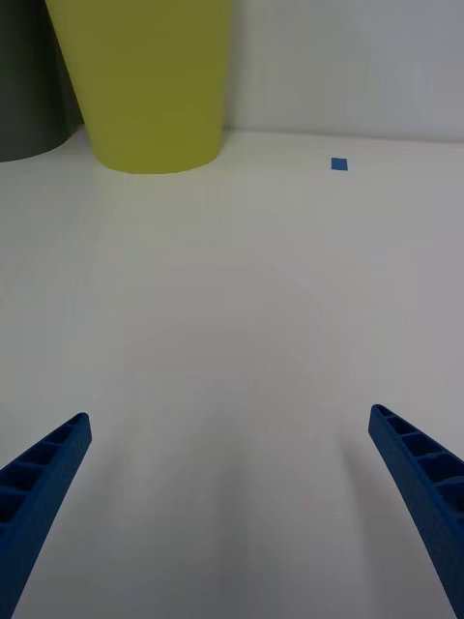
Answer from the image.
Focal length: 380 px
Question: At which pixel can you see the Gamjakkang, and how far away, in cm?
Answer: not in the image

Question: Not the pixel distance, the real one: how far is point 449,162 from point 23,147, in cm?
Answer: roughly 52.5 cm

